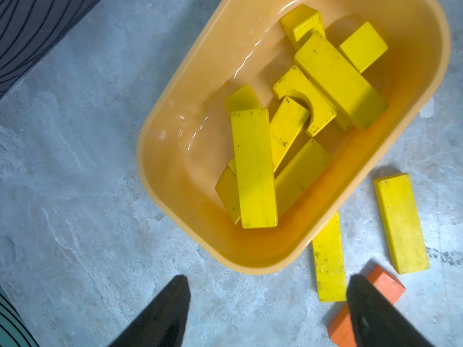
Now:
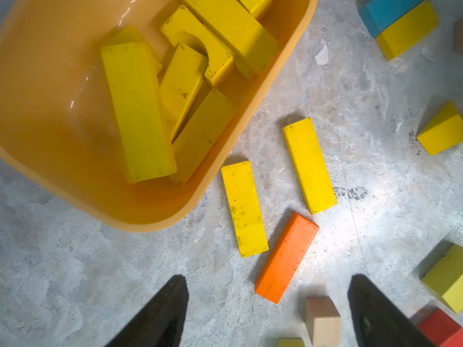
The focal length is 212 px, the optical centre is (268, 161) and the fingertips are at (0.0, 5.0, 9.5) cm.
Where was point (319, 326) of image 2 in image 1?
out of view
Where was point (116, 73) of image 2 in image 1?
[240, 135]
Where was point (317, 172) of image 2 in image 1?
[410, 232]
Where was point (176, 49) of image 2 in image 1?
[282, 101]
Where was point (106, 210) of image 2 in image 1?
[208, 239]
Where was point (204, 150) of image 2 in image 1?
[296, 195]
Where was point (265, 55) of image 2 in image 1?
[371, 115]
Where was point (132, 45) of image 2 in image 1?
[257, 111]
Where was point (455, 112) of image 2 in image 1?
out of view
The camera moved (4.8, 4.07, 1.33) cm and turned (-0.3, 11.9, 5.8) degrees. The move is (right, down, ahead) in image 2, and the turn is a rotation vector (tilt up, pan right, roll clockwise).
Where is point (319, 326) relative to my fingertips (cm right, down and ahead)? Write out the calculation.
Match in image 1: out of view, so can't triangulate
Depth ~ 21.0 cm
Right of the camera ~ 5.1 cm
Down from the camera ~ 15.3 cm
From the fingertips = (right, down, depth) - fingertips = (5.1, 15.3, 21.0) - (0.0, 5.0, 9.5) = (5.1, 10.3, 11.5) cm
Would the fingertips close on that exact spot? no
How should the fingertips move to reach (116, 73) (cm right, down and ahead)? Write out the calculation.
Match in image 1: (240, 135)
Lens distortion: small
Corrected for the turn = (240, 135) rotated by (0.3, -11.9, -5.8) degrees = (191, 138)
Disparity in x = 191 - 116 = 75 px
Pixels from centre = 191 - 268 = -77 px
Depth = (focal length * move right - pixels from centre * move ahead) / disparity = (212 * 4.8 - (-77) * 1.33) / 75 = (1017.6 - (-102.41)) / 75 = 1120.01 / 75 = 14.9 cm
Right of the camera ~ -10.6 cm
Down from the camera ~ -5.8 cm
From the fingertips = (right, down, depth) - fingertips = (-10.6, -5.8, 14.9) - (0.0, 5.0, 9.5) = (-10.6, -10.8, 5.4) cm
Would the fingertips close on that exact spot? no
